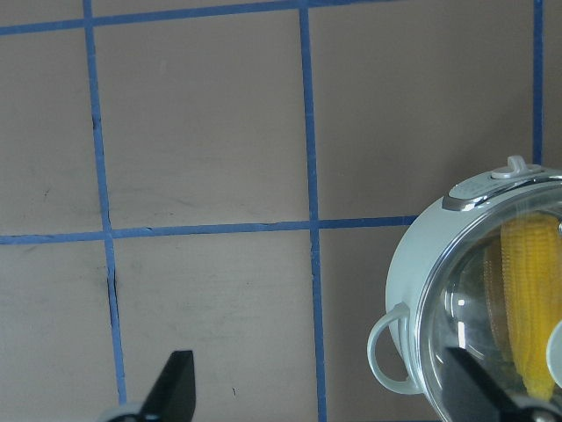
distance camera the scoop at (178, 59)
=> I'd need a view that shows the scoop, and this one doesn't.
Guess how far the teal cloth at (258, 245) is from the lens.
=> I can't tell, because I don't see any teal cloth.
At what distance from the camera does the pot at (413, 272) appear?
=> The depth of the pot at (413, 272) is 34.9 cm.
